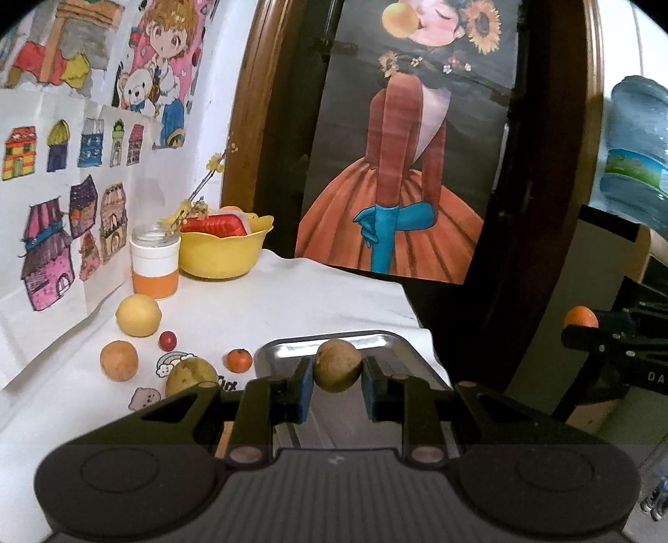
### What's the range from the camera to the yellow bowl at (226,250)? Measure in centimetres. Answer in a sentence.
The yellow bowl at (226,250) has a depth from the camera of 48.9 cm.

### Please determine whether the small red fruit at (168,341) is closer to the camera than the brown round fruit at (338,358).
no

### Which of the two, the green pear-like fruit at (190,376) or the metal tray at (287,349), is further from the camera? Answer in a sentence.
For the green pear-like fruit at (190,376) versus the metal tray at (287,349), the deeper object is the metal tray.

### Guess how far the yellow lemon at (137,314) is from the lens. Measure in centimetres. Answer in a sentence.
The camera sees the yellow lemon at (137,314) at a depth of 32.7 cm.

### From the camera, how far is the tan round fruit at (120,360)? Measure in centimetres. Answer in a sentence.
The estimated depth of the tan round fruit at (120,360) from the camera is 25.7 cm.

